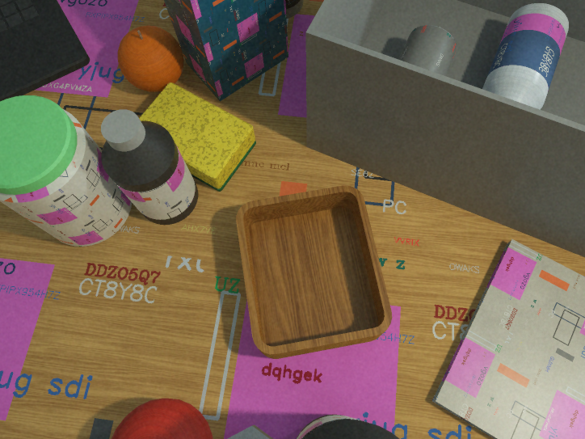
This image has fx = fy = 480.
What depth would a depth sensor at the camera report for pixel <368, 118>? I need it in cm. About 42.0 centimetres
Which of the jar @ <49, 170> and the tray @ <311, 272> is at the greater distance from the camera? The tray
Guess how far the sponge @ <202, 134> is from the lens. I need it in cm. About 48.7 centimetres
